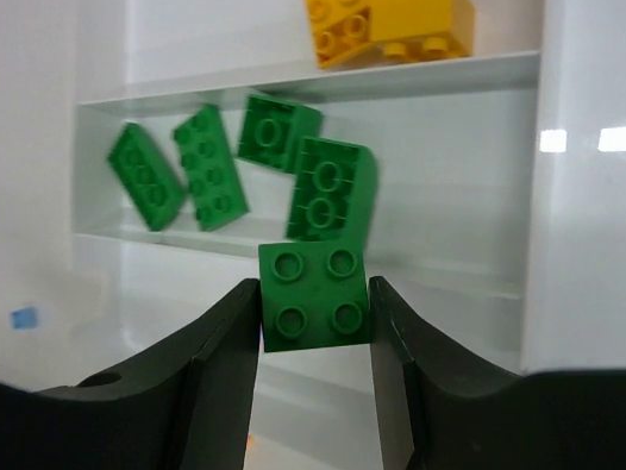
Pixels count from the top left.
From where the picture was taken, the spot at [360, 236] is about 21 centimetres away.
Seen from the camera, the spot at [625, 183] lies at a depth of 16 centimetres.
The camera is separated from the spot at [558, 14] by 17 centimetres.
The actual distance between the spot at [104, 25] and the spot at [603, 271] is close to 30 centimetres.
